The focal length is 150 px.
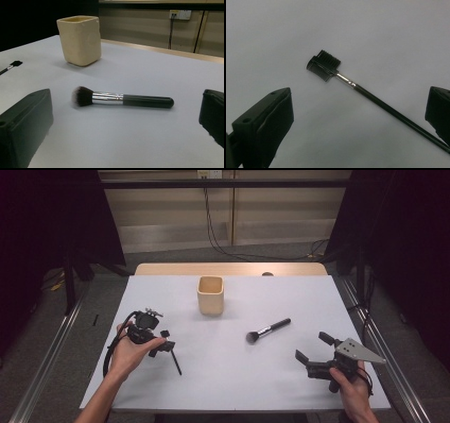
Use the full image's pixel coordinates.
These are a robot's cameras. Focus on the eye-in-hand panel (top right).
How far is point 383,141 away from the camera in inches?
5.42

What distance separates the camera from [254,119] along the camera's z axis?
0.204 ft

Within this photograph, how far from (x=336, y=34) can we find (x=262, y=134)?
0.406 feet

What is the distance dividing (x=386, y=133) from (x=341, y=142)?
0.043m

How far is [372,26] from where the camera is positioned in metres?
0.161

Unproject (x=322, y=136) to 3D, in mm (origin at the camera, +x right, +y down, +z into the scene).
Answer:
(-14, 48, 139)

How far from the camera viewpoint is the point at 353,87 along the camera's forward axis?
148 mm

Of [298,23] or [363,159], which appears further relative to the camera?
[298,23]

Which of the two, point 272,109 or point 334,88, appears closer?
point 272,109

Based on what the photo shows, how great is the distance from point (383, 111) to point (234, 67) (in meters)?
0.152

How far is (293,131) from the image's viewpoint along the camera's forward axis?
0.141 m

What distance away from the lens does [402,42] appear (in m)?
0.157

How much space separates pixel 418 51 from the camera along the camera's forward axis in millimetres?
155

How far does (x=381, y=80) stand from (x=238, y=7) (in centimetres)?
17.2

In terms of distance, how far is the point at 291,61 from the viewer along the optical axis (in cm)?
15.4

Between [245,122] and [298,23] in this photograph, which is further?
[298,23]

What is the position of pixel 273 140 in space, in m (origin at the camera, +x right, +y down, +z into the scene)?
(-0.030, 0.027, 0.072)
